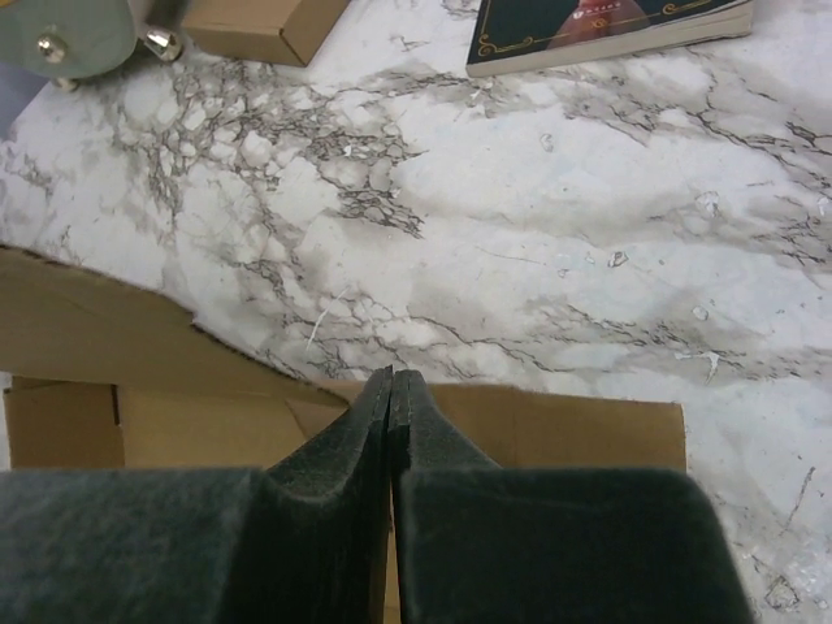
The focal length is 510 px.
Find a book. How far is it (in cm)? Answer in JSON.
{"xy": [521, 35], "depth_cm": 29.0}
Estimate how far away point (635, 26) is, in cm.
25.7
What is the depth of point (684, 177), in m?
0.231
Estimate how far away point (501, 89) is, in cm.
29.5
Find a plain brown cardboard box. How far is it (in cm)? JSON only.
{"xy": [143, 410], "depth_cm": 25.5}
